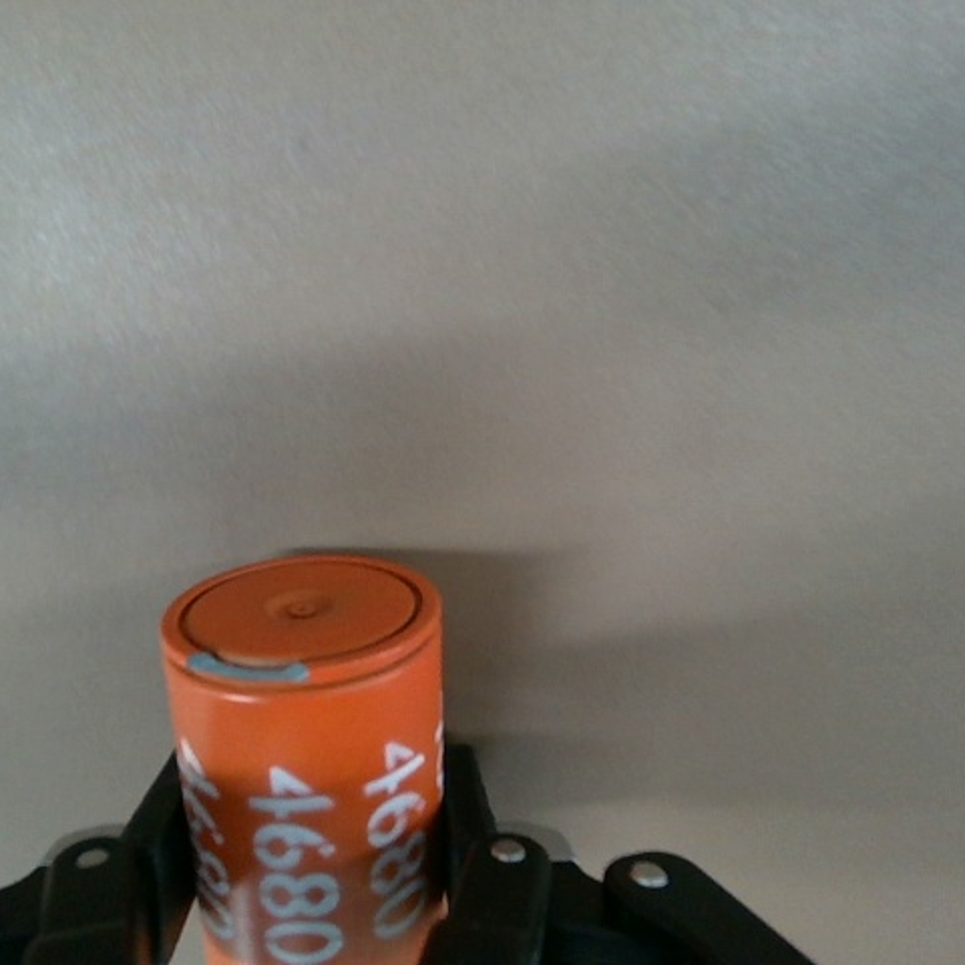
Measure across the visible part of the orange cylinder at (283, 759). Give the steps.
Real size ≈ 4.1 cm
Edges: (179, 759), (441, 759)
Size in the image = 441 - 179 = 262 px
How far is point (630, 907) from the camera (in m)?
0.101
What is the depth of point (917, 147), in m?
0.115
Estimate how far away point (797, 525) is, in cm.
13.5
